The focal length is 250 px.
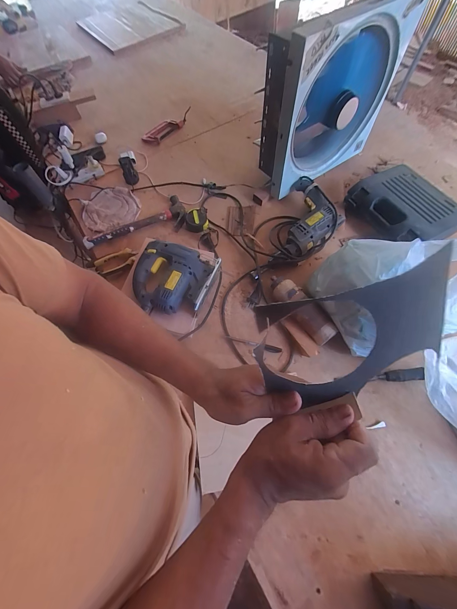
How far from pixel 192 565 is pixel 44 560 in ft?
0.437

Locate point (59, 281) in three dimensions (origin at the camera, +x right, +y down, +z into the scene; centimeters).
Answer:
(-19.4, -2.7, 28.0)

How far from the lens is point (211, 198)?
84.2 cm

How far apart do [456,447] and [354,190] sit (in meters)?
0.675

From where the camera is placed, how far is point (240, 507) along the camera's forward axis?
0.798ft

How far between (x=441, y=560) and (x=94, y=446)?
65.8 cm

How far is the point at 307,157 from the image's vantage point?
81.5cm

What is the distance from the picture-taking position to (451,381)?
1.710 feet

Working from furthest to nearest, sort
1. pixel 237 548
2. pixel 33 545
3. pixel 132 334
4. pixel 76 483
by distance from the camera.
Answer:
pixel 132 334 → pixel 237 548 → pixel 76 483 → pixel 33 545

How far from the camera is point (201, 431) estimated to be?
21.87 inches

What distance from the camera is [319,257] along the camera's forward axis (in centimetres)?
73.8

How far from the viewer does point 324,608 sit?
46.0cm

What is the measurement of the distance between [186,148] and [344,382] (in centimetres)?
101.6

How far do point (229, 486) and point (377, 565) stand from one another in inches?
17.60

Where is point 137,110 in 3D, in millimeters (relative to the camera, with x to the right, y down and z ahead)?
(-413, -879, 1073)

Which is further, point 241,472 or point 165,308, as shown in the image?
point 165,308

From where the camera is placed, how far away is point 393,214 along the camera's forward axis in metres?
0.704

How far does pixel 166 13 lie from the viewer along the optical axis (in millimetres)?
1327

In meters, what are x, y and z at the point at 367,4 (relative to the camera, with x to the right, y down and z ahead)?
(0.267, -0.581, 0.462)

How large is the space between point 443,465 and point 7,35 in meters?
2.858

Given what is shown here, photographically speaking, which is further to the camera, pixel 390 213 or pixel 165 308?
pixel 390 213

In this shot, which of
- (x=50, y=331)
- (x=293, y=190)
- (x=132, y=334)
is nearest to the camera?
(x=50, y=331)

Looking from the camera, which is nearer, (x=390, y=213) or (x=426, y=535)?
(x=426, y=535)
